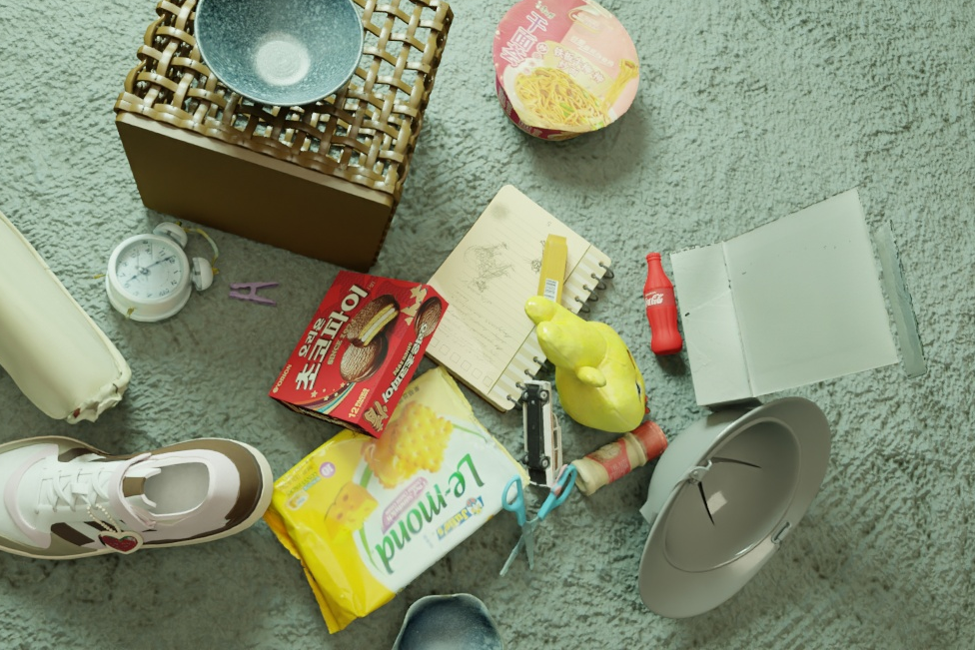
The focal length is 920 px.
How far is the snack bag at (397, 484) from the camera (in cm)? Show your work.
Opposite edges: (325, 624), (524, 467)
Real span ≈ 25.4 cm
Span in the image = √((524 - 325)² + (624 - 467)²) = 253 px
Depth = focal length × real span / span in the image = 920 × 25.4 / 253 = 92.4 cm
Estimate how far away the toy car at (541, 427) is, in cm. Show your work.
Opposite edges: (538, 380), (547, 488)
Real span ≈ 11.6 cm
Span in the image = √((547 - 538)² + (488 - 380)²) = 108 px
Depth = focal length × real span / span in the image = 920 × 11.6 / 108 = 98.8 cm
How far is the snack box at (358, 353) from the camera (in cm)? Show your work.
Opposite edges: (397, 279), (319, 419)
Real span ≈ 16.1 cm
Span in the image = √((397 - 319)² + (419 - 279)²) = 160 px
Depth = focal length × real span / span in the image = 920 × 16.1 / 160 = 92.6 cm
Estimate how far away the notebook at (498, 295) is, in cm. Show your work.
Opposite edges: (562, 222), (451, 373)
Real span ≈ 21.1 cm
Span in the image = √((562 - 451)² + (373 - 222)²) = 187 px
Depth = focal length × real span / span in the image = 920 × 21.1 / 187 = 103.8 cm
